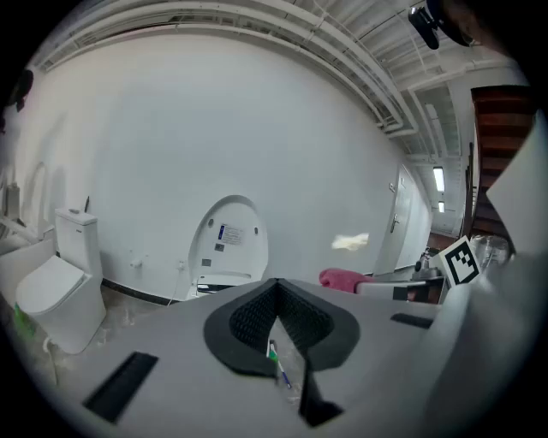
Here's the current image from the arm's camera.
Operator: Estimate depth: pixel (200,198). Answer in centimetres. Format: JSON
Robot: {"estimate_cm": 78.5}
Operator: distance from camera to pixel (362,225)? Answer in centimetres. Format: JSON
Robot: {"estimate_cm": 138.8}
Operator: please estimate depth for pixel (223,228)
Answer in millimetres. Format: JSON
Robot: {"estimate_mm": 690}
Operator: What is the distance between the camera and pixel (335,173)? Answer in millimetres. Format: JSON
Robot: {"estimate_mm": 1124}
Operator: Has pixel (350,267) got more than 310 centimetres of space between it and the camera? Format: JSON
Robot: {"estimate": false}
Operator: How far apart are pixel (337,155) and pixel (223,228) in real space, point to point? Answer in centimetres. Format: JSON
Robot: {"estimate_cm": 120.3}
